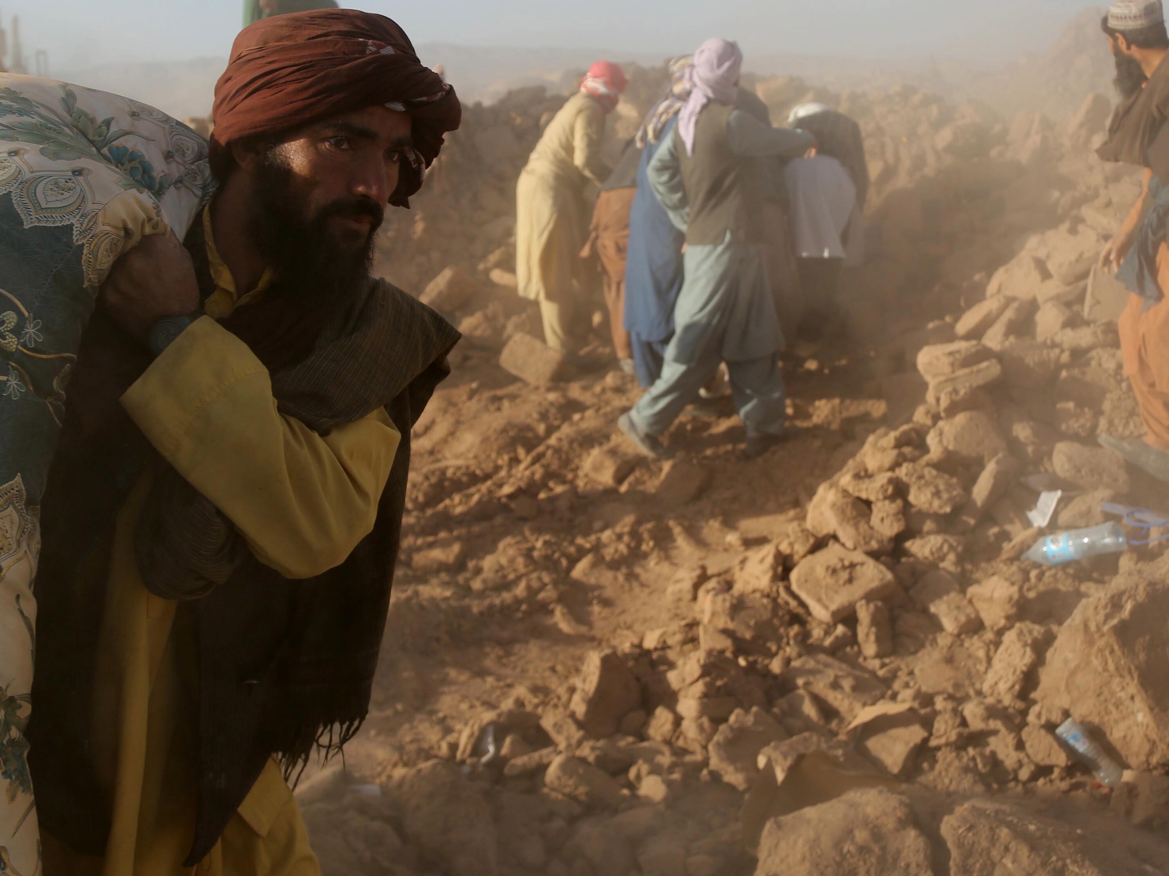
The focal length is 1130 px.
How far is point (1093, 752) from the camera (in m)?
3.410
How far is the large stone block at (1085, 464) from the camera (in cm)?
481.6
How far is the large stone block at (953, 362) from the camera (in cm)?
554.7
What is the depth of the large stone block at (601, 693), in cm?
395.5
